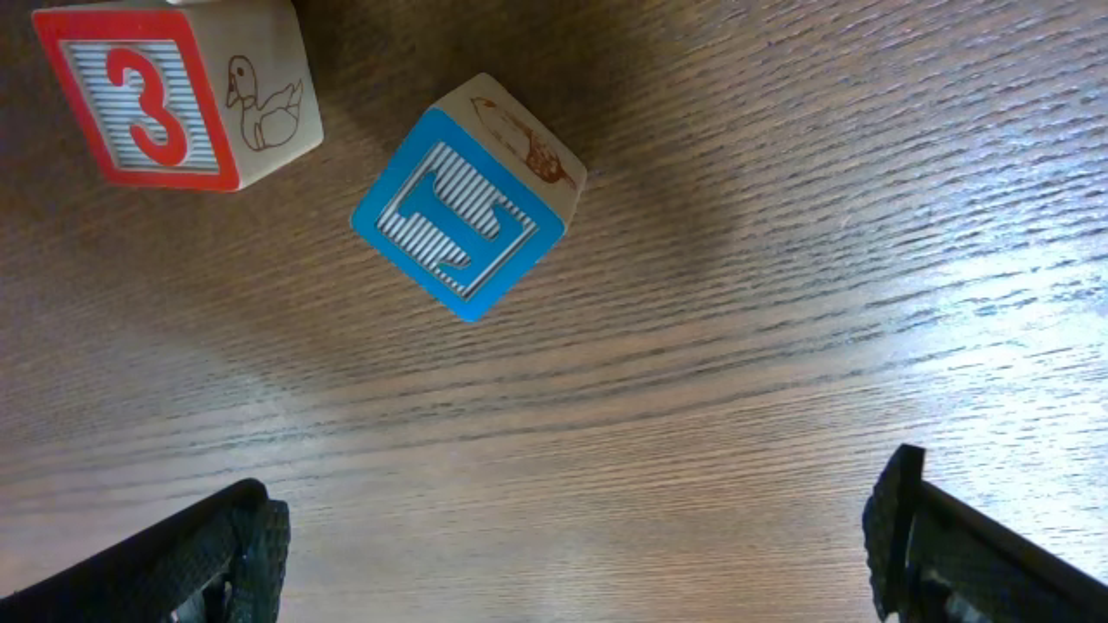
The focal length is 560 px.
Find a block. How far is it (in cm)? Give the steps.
Position in the image: (463, 213)
Opposite edges: (405, 138), (542, 256)
Span in the image = sqrt((542 - 405)**2 + (256 - 138)**2) = 181 px
True span ~ 3.0 cm
Depth = focal length * true span / span in the image = 560 * 3.0 / 181 = 9.3 cm
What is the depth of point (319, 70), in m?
0.119
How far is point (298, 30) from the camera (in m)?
0.112
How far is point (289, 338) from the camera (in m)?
0.164
